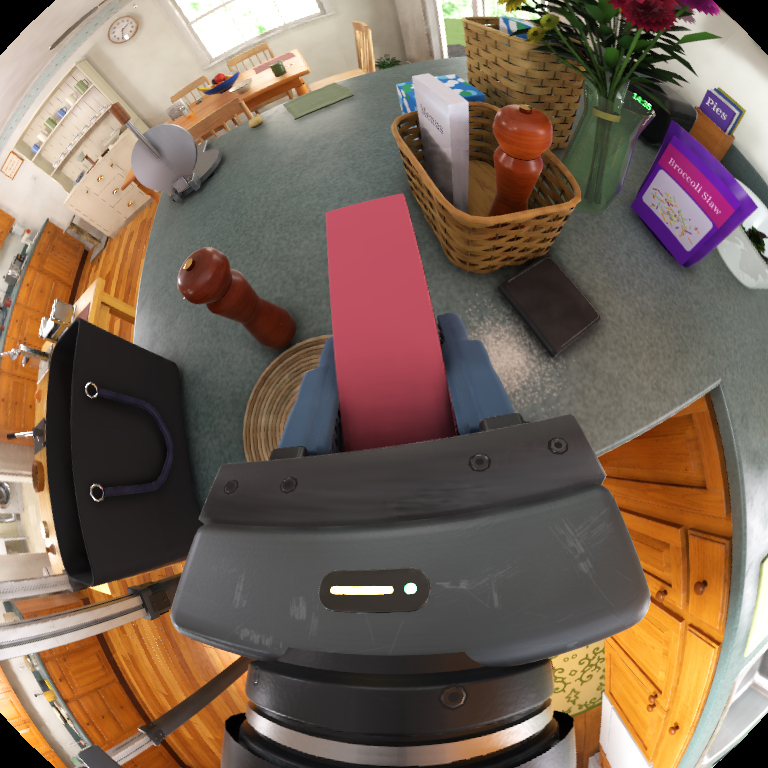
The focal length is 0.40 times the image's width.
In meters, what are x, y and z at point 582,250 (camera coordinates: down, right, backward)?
(-0.192, 0.286, -0.344)

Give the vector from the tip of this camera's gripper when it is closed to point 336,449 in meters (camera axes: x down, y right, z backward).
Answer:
(0.042, -0.023, 0.046)

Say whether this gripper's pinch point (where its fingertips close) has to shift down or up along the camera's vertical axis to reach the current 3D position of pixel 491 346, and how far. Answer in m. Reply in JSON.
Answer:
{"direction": "up", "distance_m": 0.026}

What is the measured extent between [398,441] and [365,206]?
108 mm

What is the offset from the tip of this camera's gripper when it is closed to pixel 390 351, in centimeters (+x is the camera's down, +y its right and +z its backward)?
(0.6, -0.4, 4.3)

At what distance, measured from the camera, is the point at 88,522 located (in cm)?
18.8

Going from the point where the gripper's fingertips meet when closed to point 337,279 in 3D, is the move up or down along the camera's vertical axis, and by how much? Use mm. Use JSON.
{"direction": "up", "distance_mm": 25}

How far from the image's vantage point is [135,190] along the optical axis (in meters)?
2.00

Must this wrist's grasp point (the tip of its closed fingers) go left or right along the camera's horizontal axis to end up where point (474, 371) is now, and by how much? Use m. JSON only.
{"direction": "right", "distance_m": 0.024}

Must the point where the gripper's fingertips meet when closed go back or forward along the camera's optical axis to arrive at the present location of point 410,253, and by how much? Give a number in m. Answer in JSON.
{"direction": "back", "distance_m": 0.035}

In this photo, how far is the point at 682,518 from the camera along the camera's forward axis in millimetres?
395

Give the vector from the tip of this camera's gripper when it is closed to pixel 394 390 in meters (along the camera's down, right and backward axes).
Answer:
(0.020, -0.003, 0.046)

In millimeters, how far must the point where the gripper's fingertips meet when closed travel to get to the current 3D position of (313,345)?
255

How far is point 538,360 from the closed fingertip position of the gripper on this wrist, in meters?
0.25

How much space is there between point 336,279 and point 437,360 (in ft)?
0.18

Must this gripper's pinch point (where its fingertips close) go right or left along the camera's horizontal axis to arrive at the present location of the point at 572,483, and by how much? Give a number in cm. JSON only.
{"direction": "right", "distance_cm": 3.0}

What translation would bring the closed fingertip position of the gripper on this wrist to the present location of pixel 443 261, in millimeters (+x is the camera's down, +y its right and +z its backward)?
(-146, 73, -227)

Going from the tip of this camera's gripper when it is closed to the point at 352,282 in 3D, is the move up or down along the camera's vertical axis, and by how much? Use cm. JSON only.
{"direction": "up", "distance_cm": 2.3}

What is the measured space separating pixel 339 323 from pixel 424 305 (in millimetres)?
33

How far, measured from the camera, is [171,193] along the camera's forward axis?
0.52 metres
